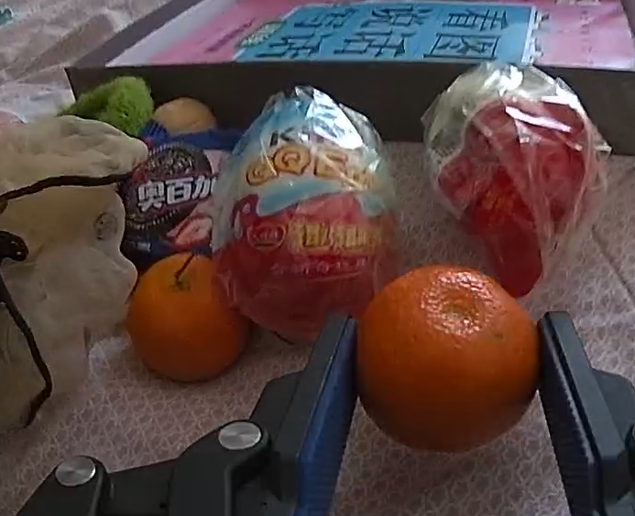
> From the camera, how far is the dark cookie packet located at (172, 203)? Use a full sentence.
The distance from the camera to the dark cookie packet located at (172, 203) is 19 centimeters.
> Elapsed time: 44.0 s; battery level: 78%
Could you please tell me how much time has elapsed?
The elapsed time is 44.0 s.
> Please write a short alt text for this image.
A gripper holding an orange fruit in front of colourful wrapped treats.
> Give me the depth of the surface at (547, 365). Use a full sentence.
From the lens, the surface at (547, 365) is about 10 centimeters away.
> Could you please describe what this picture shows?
A dark gripper holds an orange citrus fruit above a patterned cloth, with another orange fruit, wrapped snacks, a pale drawstring bag and a dark-edged box behind it.
> camera to the surface at (631, 337) distance pls
Use a full sentence.
The surface at (631, 337) appears at a camera distance of 14 centimeters.
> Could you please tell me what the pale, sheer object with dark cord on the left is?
A drawstring bag
